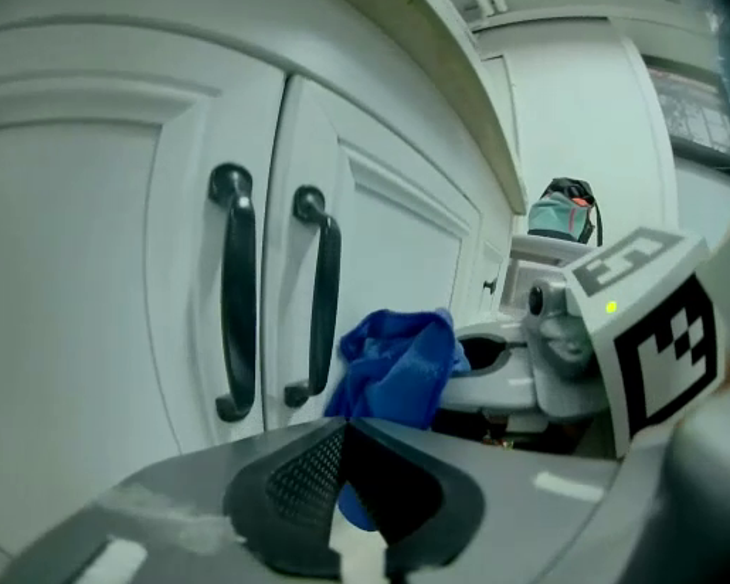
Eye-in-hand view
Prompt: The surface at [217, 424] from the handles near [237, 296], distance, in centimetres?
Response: 7.6cm

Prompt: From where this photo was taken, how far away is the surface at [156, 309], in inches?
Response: 2.4in

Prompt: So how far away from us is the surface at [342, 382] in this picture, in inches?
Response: 5.7in

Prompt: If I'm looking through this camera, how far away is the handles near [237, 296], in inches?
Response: 2.6in

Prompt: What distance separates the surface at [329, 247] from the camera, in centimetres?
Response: 8.8cm

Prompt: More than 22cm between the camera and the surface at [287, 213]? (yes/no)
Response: no

